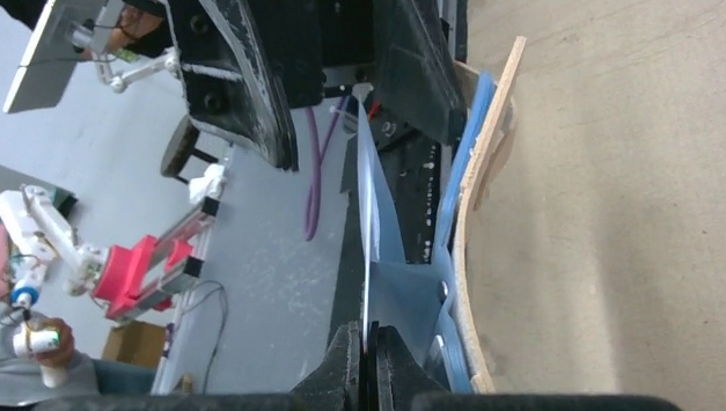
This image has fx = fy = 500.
Find the depth of the spot at pixel (188, 256).
[A] 361 mm [B] 788 mm
-> B
Estimate depth: the spot at pixel (695, 10).
[A] 508 mm [B] 263 mm
-> B
If you measured from the camera, would the spot at pixel (671, 5) or the spot at pixel (337, 180) be closer?
[A] the spot at pixel (337, 180) [B] the spot at pixel (671, 5)
-> B
Need the closer of the spot at pixel (432, 44) and the spot at pixel (79, 104) to the camera.
[A] the spot at pixel (79, 104) [B] the spot at pixel (432, 44)
-> B
Along the viewing direction, how far away is the spot at pixel (9, 107)?
[A] 3732 mm [B] 1674 mm [C] 1121 mm [D] 2499 mm
-> C
If I drew a straight line from the spot at pixel (79, 104) to the spot at pixel (432, 44), how long would it be?
[A] 2987 mm [B] 872 mm [C] 1614 mm [D] 5530 mm
-> A
Please estimate how far the spot at pixel (695, 10) lies from the spot at pixel (337, 180).
[A] 1435 mm [B] 693 mm [C] 335 mm [D] 162 mm
-> C
